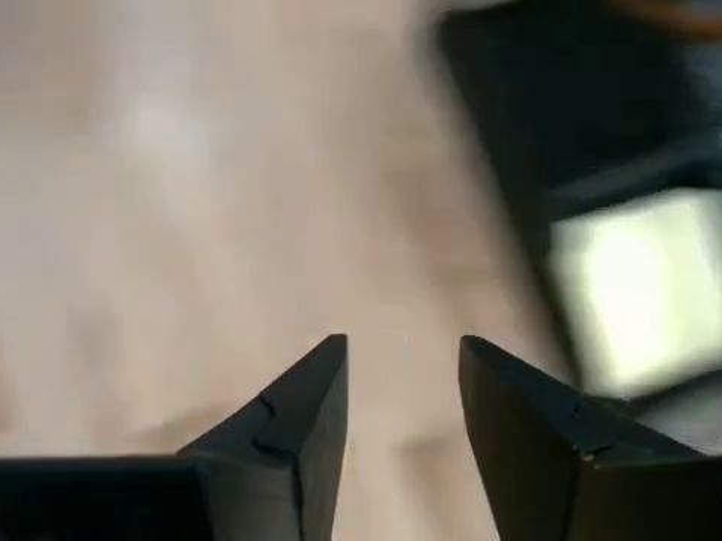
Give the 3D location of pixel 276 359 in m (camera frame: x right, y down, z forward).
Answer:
(-0.034, 0.036, 0.197)

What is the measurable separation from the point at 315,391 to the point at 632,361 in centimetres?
18.8

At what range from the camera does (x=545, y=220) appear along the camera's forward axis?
21.7 cm

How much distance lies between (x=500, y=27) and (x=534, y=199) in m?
0.083

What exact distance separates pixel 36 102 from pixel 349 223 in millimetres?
139

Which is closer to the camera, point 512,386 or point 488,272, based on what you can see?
point 512,386

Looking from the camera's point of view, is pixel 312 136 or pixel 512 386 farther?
pixel 312 136

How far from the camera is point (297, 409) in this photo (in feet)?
0.230

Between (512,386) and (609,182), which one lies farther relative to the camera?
(609,182)

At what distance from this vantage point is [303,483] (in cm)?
6.1

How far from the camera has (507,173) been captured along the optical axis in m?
0.220

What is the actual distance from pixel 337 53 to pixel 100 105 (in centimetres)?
10.5

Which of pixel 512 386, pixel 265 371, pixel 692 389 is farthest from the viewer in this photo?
pixel 692 389

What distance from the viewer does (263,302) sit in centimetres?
20.0

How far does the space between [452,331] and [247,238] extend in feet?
0.309

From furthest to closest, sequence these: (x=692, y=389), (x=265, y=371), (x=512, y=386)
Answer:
(x=692, y=389) > (x=265, y=371) > (x=512, y=386)

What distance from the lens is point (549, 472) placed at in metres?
0.065

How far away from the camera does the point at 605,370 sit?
0.213 m

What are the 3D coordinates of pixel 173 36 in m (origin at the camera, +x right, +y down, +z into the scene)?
(-0.082, -0.102, 0.214)

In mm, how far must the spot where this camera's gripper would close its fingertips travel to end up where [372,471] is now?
105

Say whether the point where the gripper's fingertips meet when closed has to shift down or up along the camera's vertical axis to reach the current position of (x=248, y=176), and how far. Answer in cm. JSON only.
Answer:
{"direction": "up", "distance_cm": 5.9}

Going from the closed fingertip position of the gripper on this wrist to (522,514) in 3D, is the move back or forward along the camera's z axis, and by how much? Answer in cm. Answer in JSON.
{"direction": "back", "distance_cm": 3.5}

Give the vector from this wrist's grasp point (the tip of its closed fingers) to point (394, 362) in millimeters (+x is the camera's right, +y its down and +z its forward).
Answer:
(3, 19, 93)

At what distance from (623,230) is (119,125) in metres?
0.222

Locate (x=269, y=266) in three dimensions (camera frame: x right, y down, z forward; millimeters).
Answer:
(-37, -2, 203)

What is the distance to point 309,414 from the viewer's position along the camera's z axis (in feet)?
0.226

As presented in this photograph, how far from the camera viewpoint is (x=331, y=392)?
78 millimetres
